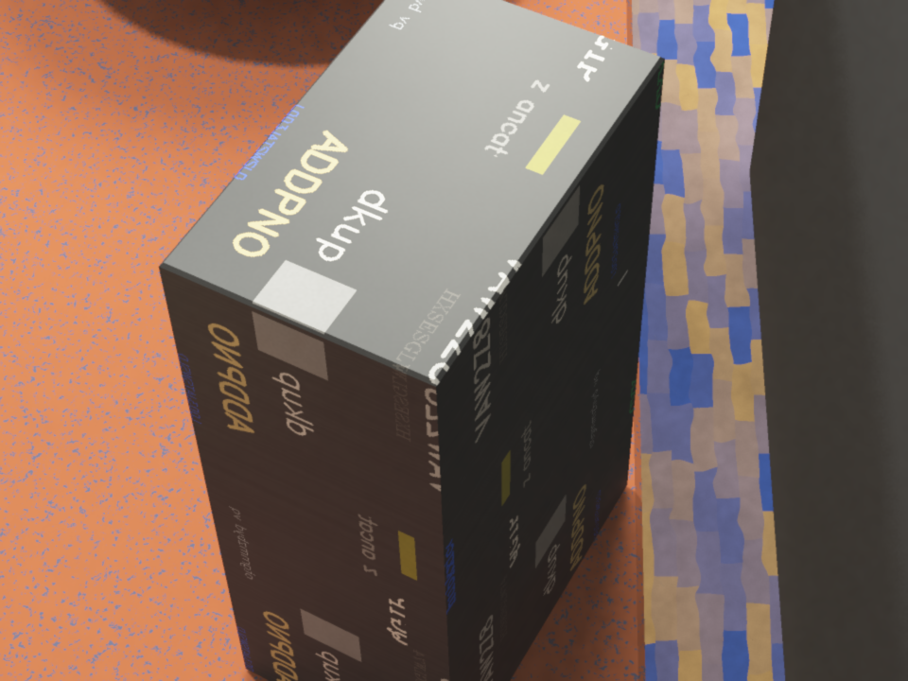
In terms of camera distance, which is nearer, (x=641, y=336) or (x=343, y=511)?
(x=343, y=511)

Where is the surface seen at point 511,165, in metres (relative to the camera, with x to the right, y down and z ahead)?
(0.011, -0.035, 0.384)

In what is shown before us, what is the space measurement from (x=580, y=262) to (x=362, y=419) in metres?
0.063

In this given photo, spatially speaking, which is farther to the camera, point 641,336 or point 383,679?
point 641,336

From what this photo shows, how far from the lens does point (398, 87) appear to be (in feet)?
1.307

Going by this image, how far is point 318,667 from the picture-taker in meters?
0.470

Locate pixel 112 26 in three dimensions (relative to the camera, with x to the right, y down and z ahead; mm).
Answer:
(-115, -105, 647)

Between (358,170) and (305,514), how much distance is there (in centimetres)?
7.8

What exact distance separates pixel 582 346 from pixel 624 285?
0.022 metres

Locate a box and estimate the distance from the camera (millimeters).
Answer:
[422, 341], 357 millimeters

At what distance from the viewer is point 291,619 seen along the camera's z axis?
1.502 ft

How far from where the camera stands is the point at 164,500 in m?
0.528

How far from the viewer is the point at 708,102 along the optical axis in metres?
1.731

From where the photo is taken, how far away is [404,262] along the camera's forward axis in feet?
1.210

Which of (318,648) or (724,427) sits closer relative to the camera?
(318,648)

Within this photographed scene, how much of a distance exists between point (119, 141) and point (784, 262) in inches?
34.75

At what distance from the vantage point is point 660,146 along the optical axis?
169.9 centimetres

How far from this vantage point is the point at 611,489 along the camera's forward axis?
0.512 meters
